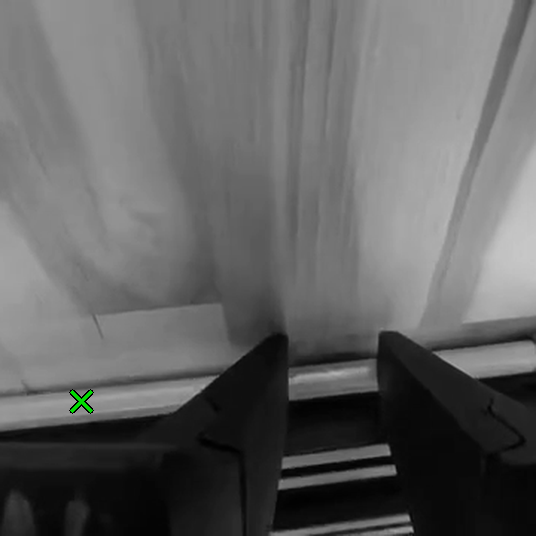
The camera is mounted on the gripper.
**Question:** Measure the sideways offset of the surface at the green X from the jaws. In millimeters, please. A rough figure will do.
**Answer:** 58 mm left

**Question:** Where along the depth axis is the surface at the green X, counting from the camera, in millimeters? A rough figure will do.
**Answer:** 108 mm

